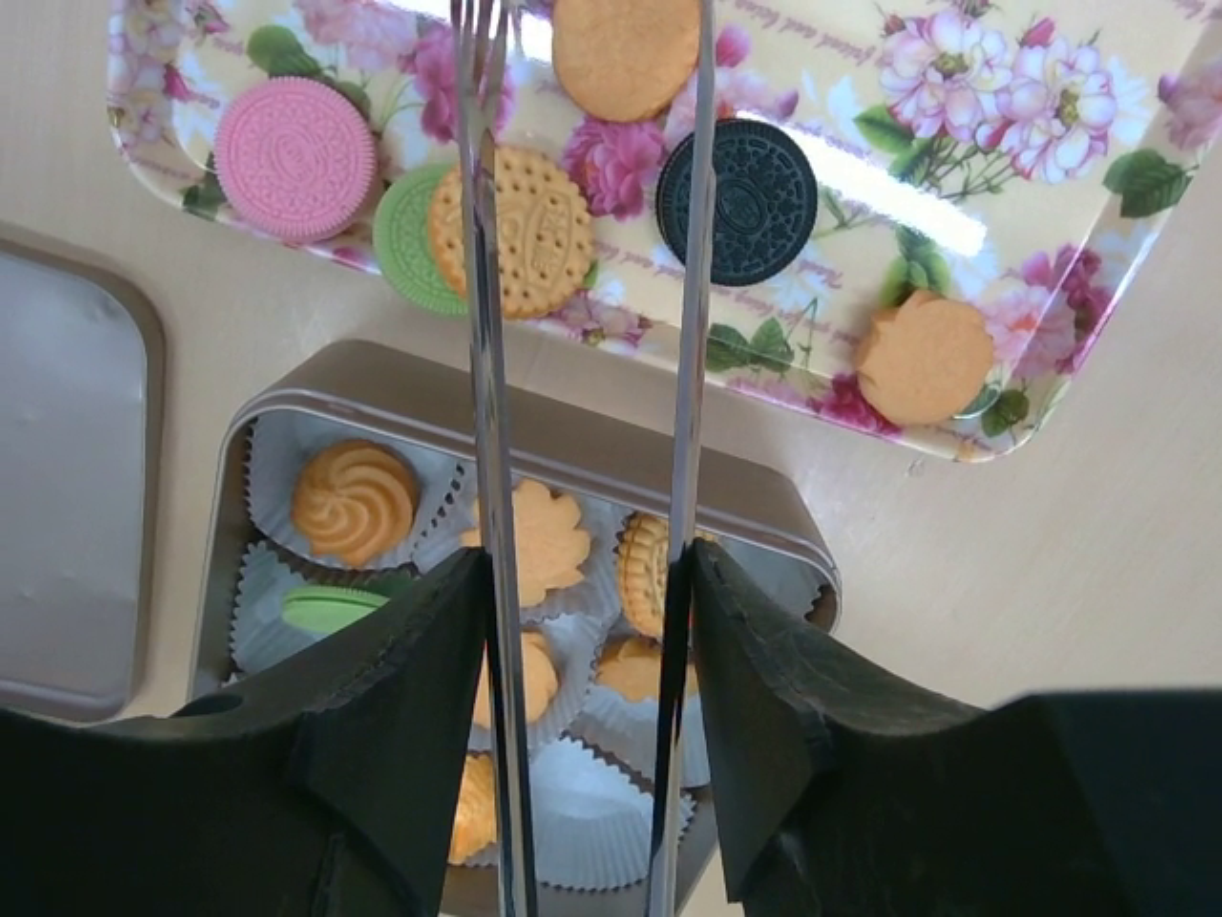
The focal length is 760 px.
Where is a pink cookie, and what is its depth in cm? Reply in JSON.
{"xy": [294, 144], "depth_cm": 21.0}
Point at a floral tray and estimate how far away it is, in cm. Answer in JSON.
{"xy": [1003, 151], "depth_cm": 22.2}
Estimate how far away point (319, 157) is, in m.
0.211
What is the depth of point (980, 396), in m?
0.251
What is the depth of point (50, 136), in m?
0.222
